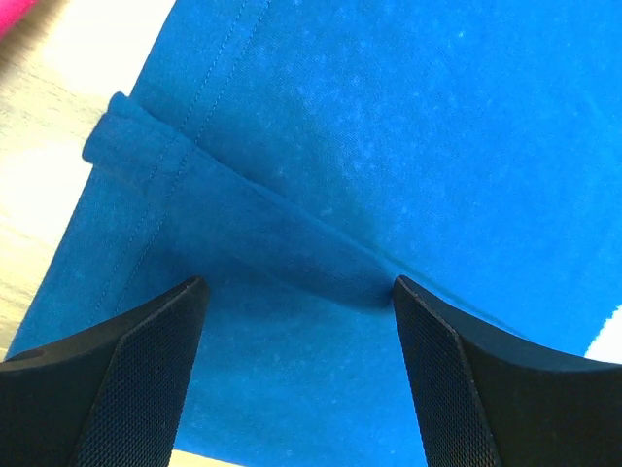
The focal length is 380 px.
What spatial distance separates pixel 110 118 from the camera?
12.8 centimetres

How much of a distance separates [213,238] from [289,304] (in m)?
0.04

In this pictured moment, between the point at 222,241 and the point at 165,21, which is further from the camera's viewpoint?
the point at 222,241

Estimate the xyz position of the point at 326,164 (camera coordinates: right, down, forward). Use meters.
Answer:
(0.005, -0.029, 0.150)

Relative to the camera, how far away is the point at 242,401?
0.565 ft

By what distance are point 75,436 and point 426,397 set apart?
8.7cm

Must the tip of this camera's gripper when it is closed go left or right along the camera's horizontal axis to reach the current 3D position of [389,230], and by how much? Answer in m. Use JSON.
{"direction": "right", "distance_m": 0.039}

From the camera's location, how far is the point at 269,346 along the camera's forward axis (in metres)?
0.17

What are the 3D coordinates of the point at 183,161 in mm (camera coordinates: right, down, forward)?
(-47, -27, 135)

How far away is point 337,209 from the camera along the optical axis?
0.16 metres

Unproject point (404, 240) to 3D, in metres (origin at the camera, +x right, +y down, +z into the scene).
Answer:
(0.040, 0.001, 0.168)

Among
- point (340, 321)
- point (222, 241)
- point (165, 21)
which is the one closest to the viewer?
point (165, 21)

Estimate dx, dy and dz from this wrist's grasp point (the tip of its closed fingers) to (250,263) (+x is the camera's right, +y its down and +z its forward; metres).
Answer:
(-0.019, -0.009, 0.004)

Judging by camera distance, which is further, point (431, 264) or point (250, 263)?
point (431, 264)

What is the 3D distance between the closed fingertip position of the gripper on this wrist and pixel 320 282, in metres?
0.02

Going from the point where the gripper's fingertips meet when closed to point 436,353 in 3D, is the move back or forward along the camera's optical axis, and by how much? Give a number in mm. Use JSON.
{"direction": "back", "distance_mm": 50}

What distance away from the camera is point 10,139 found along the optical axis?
124 mm

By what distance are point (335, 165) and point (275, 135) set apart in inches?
1.04

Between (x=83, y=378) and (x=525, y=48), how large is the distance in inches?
7.40

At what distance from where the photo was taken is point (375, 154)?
15.3 cm

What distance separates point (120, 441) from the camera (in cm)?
8.6

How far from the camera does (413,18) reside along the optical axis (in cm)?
14.2

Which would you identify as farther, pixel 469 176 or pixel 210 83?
pixel 469 176

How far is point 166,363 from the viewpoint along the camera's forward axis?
111 mm

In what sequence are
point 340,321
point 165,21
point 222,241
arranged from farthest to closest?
point 340,321 → point 222,241 → point 165,21

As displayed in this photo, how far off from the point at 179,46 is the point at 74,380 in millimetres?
107

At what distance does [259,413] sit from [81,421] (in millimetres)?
117
